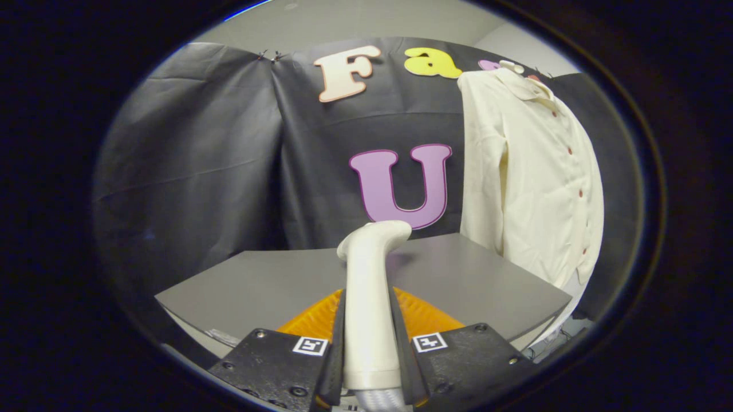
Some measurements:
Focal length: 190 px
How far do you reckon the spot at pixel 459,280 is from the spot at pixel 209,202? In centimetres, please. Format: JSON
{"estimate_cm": 51.9}

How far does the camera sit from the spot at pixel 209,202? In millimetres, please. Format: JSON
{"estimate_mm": 326}

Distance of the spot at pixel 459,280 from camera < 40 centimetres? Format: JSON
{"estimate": true}

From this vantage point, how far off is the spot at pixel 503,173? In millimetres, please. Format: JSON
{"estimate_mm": 213}

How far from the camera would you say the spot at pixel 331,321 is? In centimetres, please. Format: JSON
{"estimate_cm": 9.2}

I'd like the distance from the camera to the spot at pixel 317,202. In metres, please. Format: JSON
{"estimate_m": 0.577}

